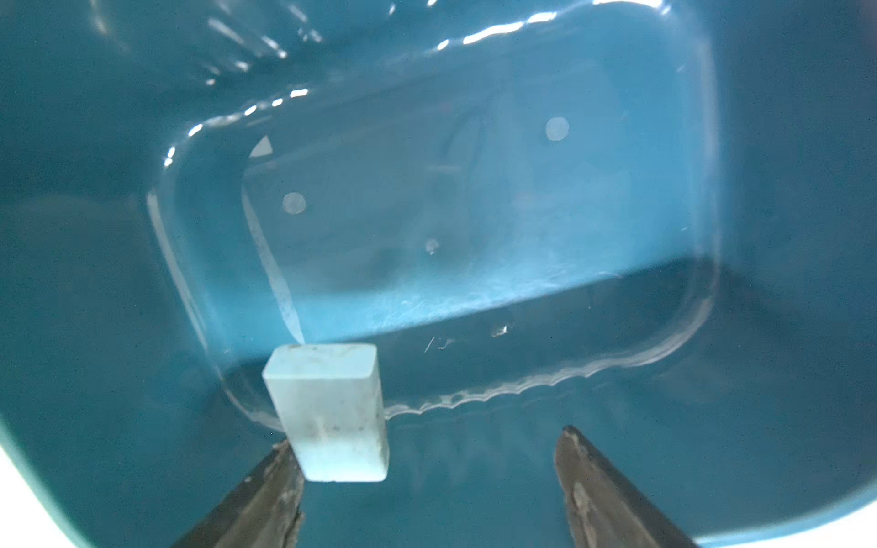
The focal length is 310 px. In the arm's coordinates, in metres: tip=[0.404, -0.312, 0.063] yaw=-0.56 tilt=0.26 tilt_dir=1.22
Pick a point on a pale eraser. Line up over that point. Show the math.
Pale eraser: at (327, 413)
Going straight down, the gripper lands at: (439, 365)
Error right in the image ≈ -0.026 m
Error up in the image ≈ 0.020 m (as if seen from straight overhead; perspective puts the point's pixel below the landing spot)
Image right, in the arm's axes = (cos(yaw), sin(yaw)) = (cos(-0.56), sin(-0.56)) = (0.847, -0.531)
Image up, in the arm's axes = (-sin(yaw), cos(yaw)) = (0.531, 0.847)
Move = error right × image right + error up × image up = -0.026 × (0.847, -0.531) + 0.020 × (0.531, 0.847) = (-0.011, 0.031) m
Target = tip + move = (0.404, -0.312) + (-0.011, 0.031) = (0.393, -0.281) m
Length of the move = √((-0.011)² + 0.031²) = 0.033 m
Lined up before moving (within 0.02 m)? 0.033 ≥ 0.02, so no
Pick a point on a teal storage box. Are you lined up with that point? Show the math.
Teal storage box: at (783, 237)
Going straight down, the gripper lands at: (439, 365)
Error right in the image ≈ 0.115 m
Error up in the image ≈ 0.057 m
Image right, in the arm's axes = (cos(yaw), sin(yaw)) = (cos(-0.56), sin(-0.56)) = (0.847, -0.531)
Image up, in the arm's axes = (-sin(yaw), cos(yaw)) = (0.531, 0.847)
Move = error right × image right + error up × image up = 0.115 × (0.847, -0.531) + 0.057 × (0.531, 0.847) = (0.128, -0.013) m
Target = tip + move = (0.404, -0.312) + (0.128, -0.013) = (0.532, -0.325) m
Length of the move = √(0.128² + (-0.013)²) = 0.129 m
Lined up (within 0.02 m)? 0.129 ≥ 0.02, so no
